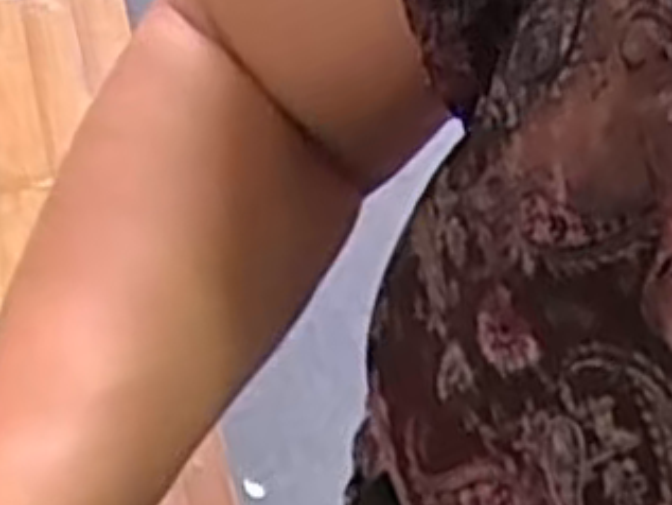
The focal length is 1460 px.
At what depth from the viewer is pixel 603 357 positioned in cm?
27.8

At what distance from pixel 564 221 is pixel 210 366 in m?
0.122

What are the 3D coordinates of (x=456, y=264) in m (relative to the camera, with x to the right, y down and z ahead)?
(0.026, 0.002, 0.312)

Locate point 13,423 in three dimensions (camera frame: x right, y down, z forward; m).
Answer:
(-0.072, 0.038, 0.329)

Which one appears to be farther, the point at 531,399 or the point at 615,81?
the point at 531,399

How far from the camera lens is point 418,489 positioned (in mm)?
330

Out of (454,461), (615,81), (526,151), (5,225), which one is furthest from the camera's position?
(5,225)

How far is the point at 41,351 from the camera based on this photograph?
341mm

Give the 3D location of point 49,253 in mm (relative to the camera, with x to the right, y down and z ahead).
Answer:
(-71, 0, 363)

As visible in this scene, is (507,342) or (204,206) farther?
(204,206)

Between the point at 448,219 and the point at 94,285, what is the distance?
3.59 inches

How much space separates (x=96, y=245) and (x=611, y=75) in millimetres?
150

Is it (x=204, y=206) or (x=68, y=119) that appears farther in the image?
(x=68, y=119)

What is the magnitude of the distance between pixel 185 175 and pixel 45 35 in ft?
1.020

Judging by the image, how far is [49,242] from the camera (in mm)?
365

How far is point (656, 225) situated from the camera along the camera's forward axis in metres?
0.261

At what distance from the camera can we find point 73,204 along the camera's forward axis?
0.369 metres

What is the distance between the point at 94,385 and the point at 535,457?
102mm

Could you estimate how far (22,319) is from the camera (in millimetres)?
350

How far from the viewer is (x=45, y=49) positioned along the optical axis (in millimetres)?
645

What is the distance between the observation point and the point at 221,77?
0.376m

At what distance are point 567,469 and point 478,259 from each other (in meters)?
0.046

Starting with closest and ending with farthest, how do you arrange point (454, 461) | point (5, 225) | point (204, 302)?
point (454, 461) < point (204, 302) < point (5, 225)
